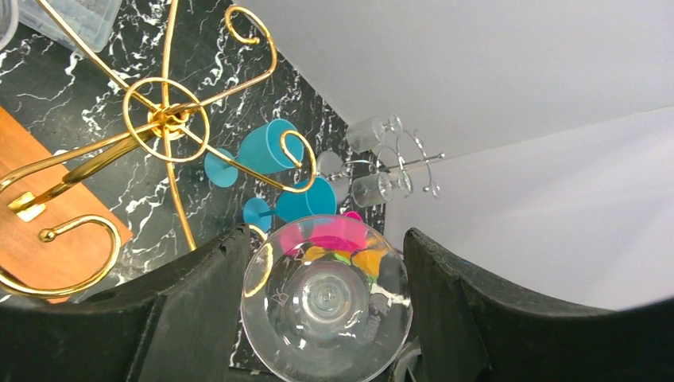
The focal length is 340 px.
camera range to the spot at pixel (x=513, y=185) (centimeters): 98
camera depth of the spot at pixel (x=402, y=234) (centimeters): 112
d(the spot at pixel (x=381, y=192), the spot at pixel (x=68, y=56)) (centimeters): 57
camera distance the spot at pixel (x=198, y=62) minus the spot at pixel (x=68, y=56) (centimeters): 18
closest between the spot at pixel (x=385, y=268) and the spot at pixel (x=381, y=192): spot at pixel (x=385, y=268)
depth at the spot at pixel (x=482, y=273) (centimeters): 9
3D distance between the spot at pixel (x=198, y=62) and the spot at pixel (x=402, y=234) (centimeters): 78
